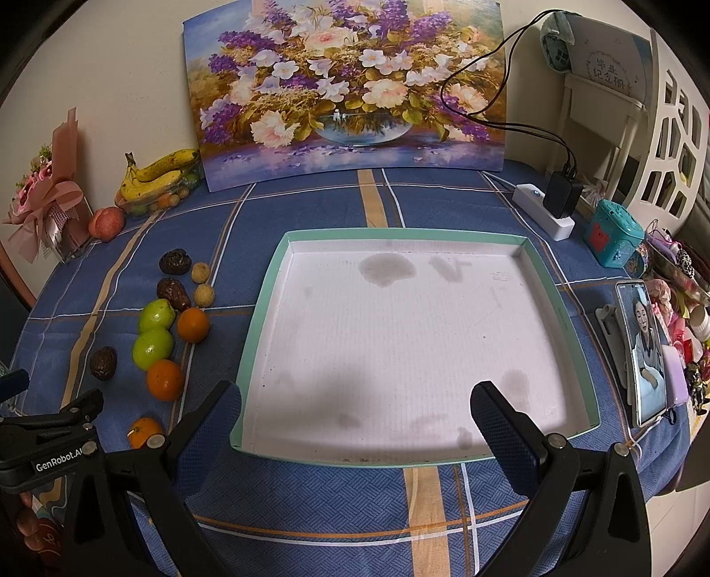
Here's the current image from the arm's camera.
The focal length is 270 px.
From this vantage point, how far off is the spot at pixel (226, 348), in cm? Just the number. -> 23.8
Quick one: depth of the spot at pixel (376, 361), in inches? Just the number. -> 8.7
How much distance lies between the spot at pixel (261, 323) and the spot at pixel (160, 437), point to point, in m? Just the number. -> 0.172
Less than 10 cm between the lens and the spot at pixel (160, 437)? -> yes
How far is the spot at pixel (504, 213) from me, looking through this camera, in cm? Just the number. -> 35.1
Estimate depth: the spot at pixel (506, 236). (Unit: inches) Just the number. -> 10.9
